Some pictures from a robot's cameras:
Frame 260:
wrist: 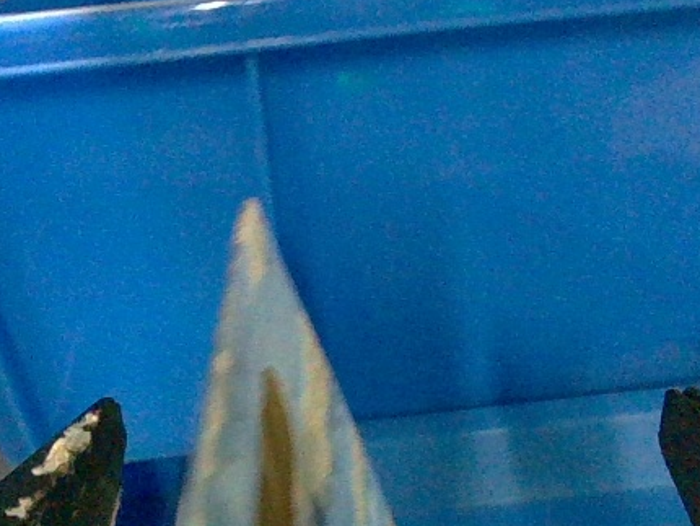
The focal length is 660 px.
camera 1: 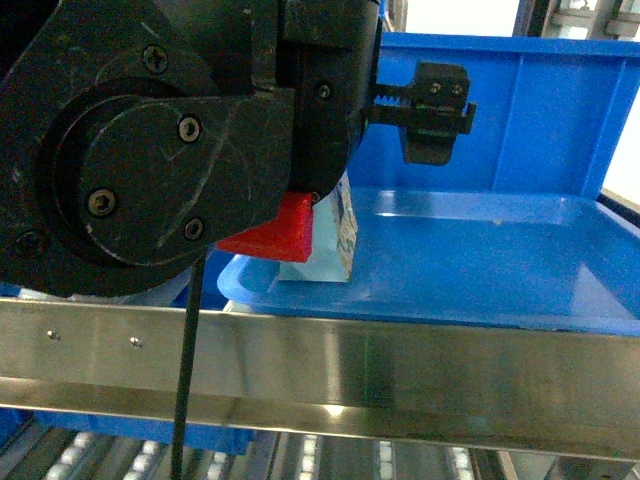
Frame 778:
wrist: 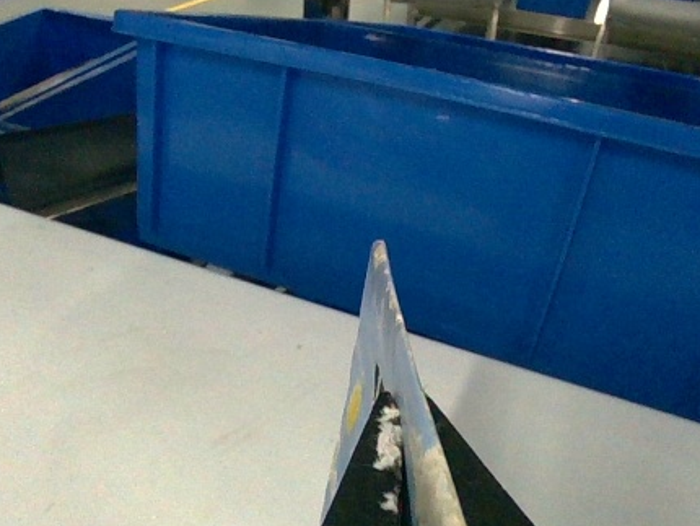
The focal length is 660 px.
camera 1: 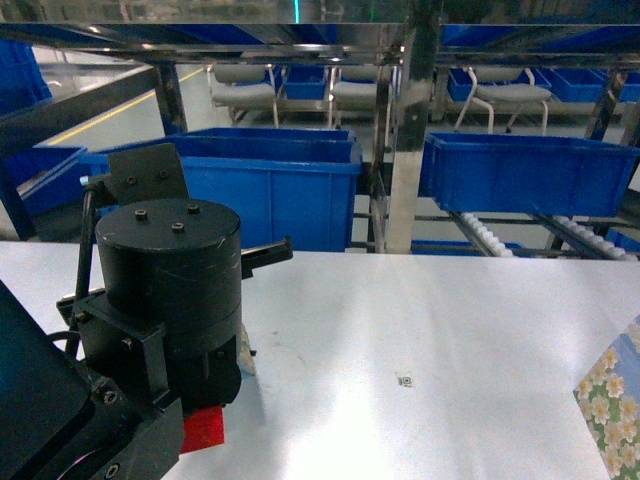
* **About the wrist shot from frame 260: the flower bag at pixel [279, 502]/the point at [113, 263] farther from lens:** The point at [113, 263].
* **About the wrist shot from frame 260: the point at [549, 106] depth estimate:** 7.8 inches.
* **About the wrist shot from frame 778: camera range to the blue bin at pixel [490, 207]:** 15.5 inches.
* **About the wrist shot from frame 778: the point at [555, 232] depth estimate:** 15.2 inches.
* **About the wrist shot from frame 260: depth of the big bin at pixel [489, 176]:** 8.2 inches.
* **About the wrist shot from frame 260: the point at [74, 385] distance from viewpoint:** 9.4 inches.
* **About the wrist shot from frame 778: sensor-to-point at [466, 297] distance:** 16.6 inches.
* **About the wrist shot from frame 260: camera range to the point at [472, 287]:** 9.0 inches.
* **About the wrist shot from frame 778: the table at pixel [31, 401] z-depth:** 12.2 inches.
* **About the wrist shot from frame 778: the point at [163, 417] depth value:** 12.1 inches.
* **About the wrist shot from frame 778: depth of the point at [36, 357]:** 13.2 inches.
